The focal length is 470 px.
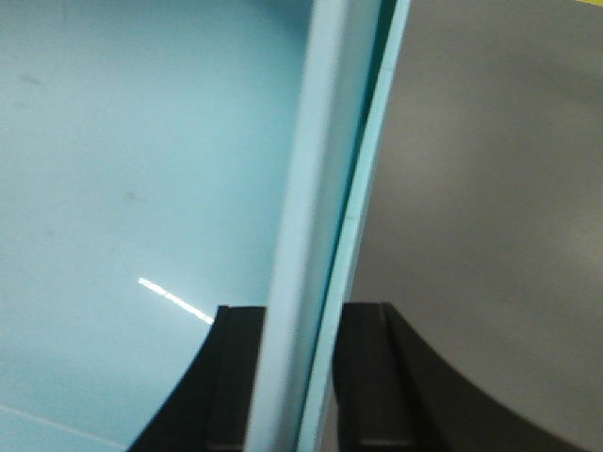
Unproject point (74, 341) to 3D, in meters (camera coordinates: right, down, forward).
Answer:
(-0.098, 0.057, 0.205)

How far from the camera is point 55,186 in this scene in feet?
0.667

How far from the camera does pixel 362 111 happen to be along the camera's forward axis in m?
0.115

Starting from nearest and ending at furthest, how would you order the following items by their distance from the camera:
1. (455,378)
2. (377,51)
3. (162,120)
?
(455,378)
(377,51)
(162,120)

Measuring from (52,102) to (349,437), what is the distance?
19.0 cm

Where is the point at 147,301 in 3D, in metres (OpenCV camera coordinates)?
(-0.064, 0.038, 0.196)

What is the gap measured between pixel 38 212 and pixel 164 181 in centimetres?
6.0

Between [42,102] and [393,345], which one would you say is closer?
[393,345]

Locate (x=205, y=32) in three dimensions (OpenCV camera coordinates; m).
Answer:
(-0.041, -0.077, 0.201)

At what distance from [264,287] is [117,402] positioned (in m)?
0.083

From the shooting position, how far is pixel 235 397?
0.080 metres

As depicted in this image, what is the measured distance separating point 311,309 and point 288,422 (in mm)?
22

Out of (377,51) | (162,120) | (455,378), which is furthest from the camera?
(162,120)

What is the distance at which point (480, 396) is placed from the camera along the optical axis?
0.076 metres

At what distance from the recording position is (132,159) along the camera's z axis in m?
0.195

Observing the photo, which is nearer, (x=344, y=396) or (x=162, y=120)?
(x=344, y=396)

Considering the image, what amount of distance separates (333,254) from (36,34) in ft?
0.588

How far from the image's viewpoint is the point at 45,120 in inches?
8.04

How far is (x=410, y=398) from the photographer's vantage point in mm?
79

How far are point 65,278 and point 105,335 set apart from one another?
0.030 m

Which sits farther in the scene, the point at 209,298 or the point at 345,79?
the point at 209,298

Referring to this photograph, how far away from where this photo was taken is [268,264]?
20.8 cm

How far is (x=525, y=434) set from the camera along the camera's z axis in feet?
0.217
